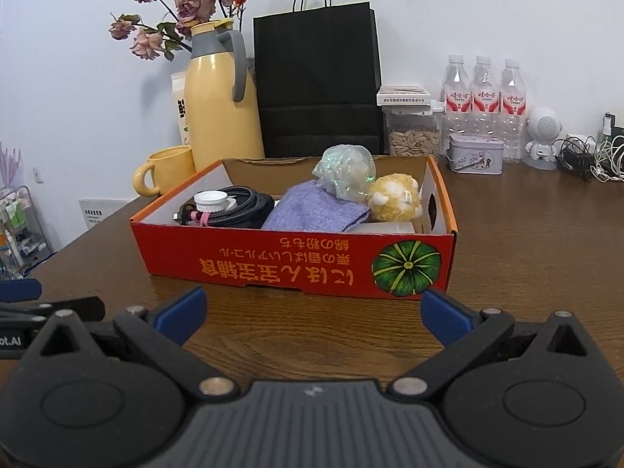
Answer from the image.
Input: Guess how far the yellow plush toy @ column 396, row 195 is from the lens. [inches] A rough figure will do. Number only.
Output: 13
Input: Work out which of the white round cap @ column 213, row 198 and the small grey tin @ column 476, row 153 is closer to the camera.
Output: white round cap
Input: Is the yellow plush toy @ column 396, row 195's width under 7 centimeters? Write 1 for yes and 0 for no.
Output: 1
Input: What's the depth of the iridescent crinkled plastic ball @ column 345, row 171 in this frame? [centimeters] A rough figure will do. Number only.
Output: 34
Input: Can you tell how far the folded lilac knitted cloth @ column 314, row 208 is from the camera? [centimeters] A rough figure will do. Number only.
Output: 35
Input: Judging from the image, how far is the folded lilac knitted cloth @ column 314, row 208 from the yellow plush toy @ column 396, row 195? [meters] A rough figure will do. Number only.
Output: 0.09
